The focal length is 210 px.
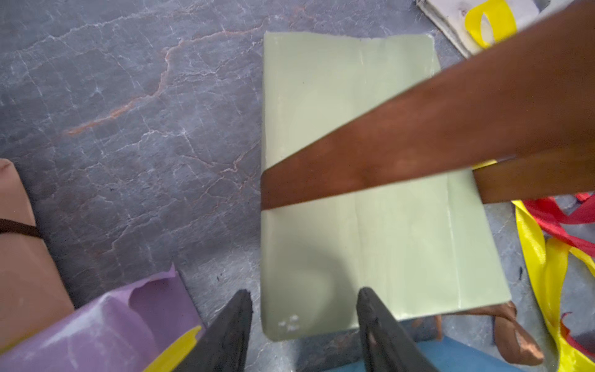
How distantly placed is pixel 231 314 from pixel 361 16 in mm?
290

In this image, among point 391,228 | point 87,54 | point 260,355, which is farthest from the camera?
point 87,54

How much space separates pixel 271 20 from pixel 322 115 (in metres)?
0.168

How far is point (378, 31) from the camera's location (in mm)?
237

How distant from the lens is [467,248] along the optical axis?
11.2cm

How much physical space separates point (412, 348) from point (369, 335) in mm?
22

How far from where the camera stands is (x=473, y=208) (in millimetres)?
117

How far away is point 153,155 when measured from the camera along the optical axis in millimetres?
176

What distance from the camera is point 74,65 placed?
0.594 feet

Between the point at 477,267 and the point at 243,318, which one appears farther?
the point at 477,267

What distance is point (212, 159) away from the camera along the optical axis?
183 millimetres

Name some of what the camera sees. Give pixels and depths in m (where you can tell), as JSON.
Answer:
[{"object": "olive green box", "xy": [321, 96], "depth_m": 0.119}, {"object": "brown ribbon", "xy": [418, 135]}]

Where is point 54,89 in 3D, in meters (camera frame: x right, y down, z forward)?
(-0.206, -0.074, 0.175)

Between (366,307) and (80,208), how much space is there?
0.213 metres

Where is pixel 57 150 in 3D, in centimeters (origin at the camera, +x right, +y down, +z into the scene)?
(-19.4, -2.4, 16.6)

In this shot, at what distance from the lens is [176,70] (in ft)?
0.636

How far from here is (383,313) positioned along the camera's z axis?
0.077 m

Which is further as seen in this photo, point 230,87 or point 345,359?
point 230,87
